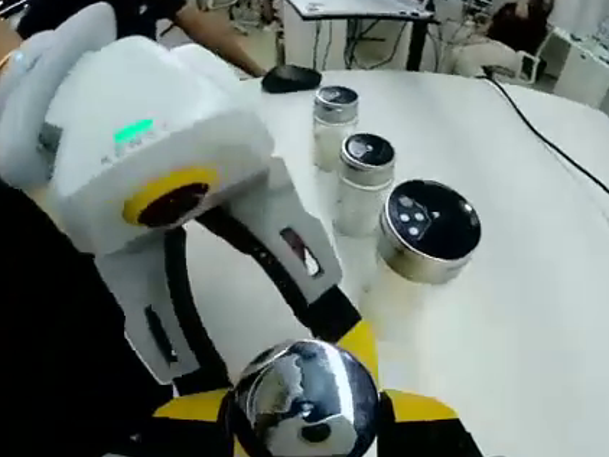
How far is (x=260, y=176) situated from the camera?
0.410ft

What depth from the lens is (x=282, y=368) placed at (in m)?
0.11

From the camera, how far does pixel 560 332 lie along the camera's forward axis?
20.9 centimetres

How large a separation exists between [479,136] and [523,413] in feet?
1.25

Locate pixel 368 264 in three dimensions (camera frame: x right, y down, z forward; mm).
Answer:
(57, 32, 266)

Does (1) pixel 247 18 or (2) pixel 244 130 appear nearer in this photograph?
(2) pixel 244 130

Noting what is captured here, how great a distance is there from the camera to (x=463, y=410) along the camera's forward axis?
0.594 ft

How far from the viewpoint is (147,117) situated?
5.9 cm

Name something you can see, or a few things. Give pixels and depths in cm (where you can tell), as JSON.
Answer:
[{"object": "black cable", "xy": [599, 186]}, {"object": "bottle", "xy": [306, 410], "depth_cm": 9.6}, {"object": "black mouse", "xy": [292, 78], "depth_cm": 45.9}, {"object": "wide steel tin", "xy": [429, 228], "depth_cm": 13.7}]

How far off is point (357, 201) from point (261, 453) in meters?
0.20

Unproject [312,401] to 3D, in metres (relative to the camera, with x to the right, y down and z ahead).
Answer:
(0.003, 0.064, 0.099)

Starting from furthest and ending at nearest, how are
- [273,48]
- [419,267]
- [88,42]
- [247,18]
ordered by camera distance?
[247,18] > [273,48] > [419,267] > [88,42]

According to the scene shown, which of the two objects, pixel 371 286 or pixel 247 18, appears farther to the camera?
pixel 247 18

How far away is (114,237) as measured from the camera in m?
0.08

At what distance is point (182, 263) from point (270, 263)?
3.9 centimetres

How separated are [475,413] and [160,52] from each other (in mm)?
282

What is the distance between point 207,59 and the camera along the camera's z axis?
7.9cm

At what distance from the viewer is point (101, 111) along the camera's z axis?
5.7 cm
